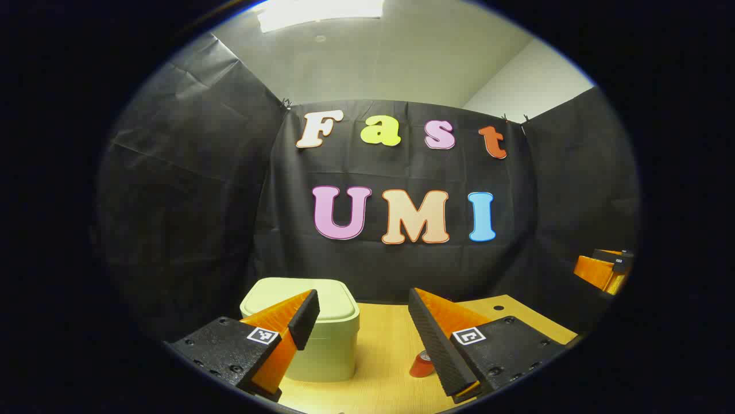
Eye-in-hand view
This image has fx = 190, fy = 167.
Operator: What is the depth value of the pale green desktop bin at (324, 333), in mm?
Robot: approx. 202 millimeters
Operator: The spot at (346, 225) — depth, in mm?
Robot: approx. 867 millimeters
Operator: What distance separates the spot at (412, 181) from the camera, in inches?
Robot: approx. 34.6 inches
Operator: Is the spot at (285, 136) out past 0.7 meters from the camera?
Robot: yes
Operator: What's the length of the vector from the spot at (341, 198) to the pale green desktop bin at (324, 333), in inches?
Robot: approx. 28.8 inches
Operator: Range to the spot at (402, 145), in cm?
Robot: approx. 90.2 centimeters
